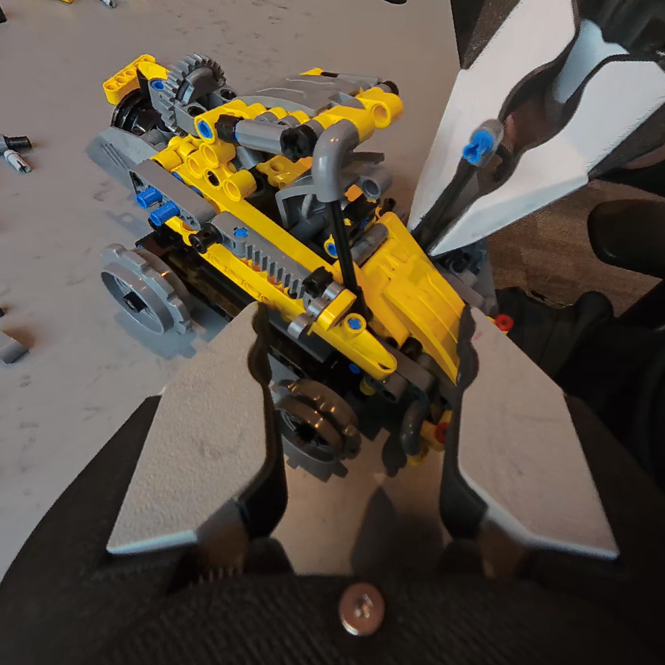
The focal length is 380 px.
- How much extra depth does the surface at (524, 213) have over the surface at (478, 434)? Don't use digits.
- Sixty-seven millimetres.
- The surface at (524, 213) and the surface at (158, 232): distance? Don't use digits.
- One hundred forty-four millimetres.
- How far back from the lens is the surface at (138, 250)? Don't use digits.
- One hundred fifty-four millimetres.
- Between the surface at (624, 190) and the surface at (152, 427), which is nearer the lens?
- The surface at (152, 427).
- If I'm looking through this camera, how far away is the surface at (158, 232)? Don't use digits.
- One hundred fifty-eight millimetres.
- Determine whether the surface at (644, 476) is located at a distance greater than 100 millimetres from the camera.
- No.
- How far apart are the surface at (624, 190) and the surface at (152, 427) in real space, point to point? Don't use digits.
- One thousand eight hundred ninety-seven millimetres.
